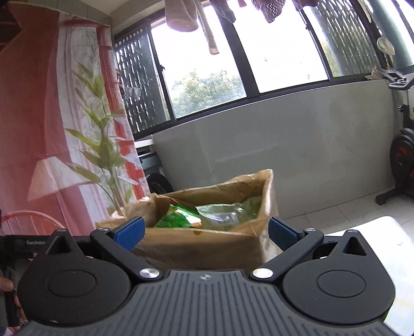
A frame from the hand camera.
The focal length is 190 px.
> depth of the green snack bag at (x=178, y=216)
roughly 36.2 centimetres
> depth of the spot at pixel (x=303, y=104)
roughly 129.2 centimetres
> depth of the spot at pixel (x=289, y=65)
roughly 137.5 centimetres
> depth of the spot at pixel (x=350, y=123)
roughly 121.3 centimetres
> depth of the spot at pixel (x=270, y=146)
roughly 143.2 centimetres
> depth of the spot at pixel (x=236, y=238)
roughly 18.9 centimetres
